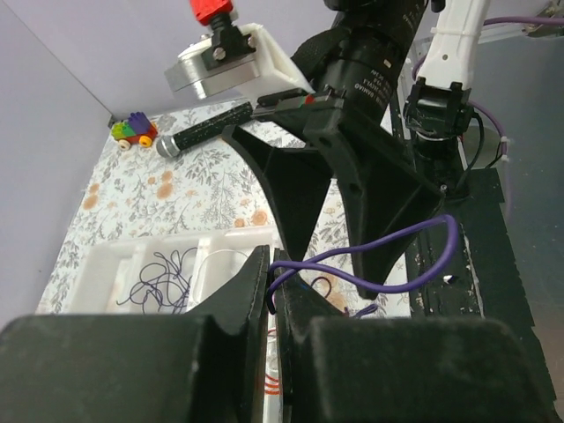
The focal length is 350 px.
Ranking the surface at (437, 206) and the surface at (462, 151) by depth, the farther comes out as the surface at (462, 151).
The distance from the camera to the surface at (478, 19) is 40.7 centimetres.
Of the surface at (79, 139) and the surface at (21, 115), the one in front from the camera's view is the surface at (21, 115).
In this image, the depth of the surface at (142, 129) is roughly 80.9 centimetres.
